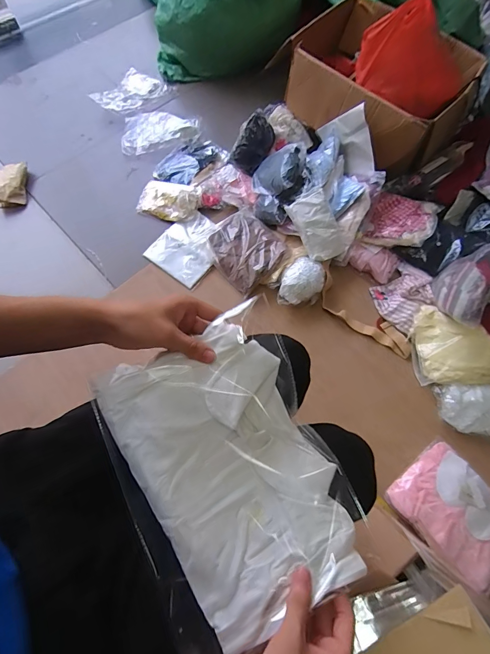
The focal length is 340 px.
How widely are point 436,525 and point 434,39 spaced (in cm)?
149.0

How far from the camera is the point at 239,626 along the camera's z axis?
33.0 cm

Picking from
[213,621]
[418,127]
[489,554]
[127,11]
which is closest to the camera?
[213,621]

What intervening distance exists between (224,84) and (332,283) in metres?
1.03

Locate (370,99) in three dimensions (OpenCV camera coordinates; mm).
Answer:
(403, -728, 1092)

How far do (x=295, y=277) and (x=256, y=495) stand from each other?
80.7cm

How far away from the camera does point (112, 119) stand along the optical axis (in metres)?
1.42

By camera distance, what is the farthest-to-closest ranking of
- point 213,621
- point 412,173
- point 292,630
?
point 412,173, point 213,621, point 292,630

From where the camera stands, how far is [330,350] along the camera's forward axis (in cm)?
109.3

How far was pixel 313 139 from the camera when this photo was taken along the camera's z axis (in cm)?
135.2

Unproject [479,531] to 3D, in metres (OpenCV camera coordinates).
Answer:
(0.609, 0.531, 0.887)

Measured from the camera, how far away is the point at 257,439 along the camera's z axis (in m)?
0.39

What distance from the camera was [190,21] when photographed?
137.3 centimetres

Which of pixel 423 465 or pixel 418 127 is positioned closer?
pixel 423 465

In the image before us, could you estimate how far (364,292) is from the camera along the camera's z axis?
46.02 inches

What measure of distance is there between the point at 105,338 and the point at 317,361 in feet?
2.67

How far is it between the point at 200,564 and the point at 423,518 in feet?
2.70

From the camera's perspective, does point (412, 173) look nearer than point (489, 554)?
No

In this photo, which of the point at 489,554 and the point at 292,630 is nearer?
the point at 292,630

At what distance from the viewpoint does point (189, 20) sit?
4.499ft

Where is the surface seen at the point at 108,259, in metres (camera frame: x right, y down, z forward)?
(-0.504, -0.250, 1.260)

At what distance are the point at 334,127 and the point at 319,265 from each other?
1.667 ft

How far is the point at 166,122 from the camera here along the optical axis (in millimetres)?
1338
